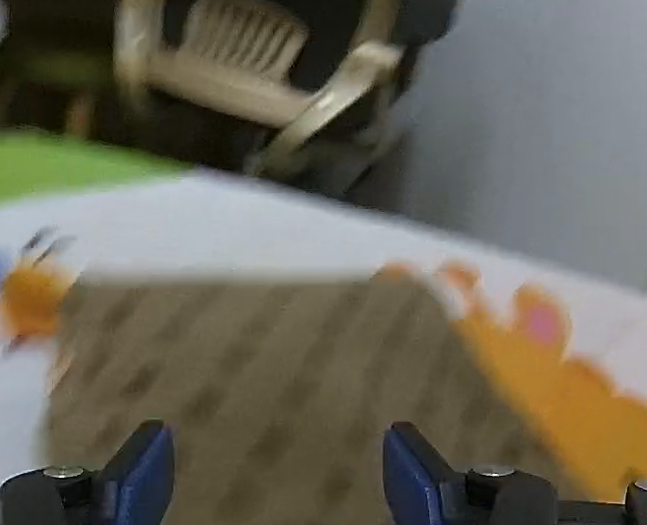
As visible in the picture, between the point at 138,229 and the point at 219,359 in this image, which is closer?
the point at 219,359

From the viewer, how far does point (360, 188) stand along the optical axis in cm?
182.2

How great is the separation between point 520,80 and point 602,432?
103.1 cm

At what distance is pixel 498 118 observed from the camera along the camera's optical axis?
136.0cm

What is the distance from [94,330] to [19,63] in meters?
1.373

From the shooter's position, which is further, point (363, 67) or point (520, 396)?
point (363, 67)

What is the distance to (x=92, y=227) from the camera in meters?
0.397

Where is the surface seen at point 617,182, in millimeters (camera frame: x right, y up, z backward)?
(460, 124, -1089)

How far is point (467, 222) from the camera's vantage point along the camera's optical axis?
1.447 metres

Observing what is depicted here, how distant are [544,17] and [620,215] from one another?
402mm

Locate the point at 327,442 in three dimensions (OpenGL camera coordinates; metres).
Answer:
(0.002, -0.058, -0.235)

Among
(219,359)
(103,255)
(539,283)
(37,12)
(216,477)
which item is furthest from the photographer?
(37,12)

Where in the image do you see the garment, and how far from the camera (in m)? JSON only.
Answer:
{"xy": [275, 369], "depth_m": 0.254}

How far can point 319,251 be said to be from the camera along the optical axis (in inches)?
17.97

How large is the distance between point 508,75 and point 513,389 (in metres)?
1.054

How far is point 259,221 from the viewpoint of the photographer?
18.48 inches

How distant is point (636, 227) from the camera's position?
1053 millimetres

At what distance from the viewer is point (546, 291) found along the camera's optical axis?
0.504 metres
